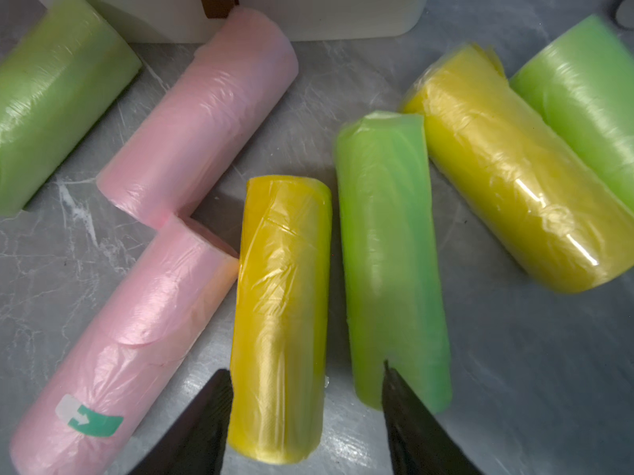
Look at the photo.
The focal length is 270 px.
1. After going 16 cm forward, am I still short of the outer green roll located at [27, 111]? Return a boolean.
False
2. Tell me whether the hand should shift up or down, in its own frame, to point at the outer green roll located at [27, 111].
Up.
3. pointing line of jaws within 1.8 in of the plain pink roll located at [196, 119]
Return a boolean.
False
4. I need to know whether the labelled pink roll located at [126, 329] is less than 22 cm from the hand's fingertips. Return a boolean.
True
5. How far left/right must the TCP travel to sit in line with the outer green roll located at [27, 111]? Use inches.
Left: 6 in.
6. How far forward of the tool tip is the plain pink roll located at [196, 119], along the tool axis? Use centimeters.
9 cm.
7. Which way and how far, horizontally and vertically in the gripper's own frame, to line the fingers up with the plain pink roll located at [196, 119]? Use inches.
Left: 2 in, up: 3 in.
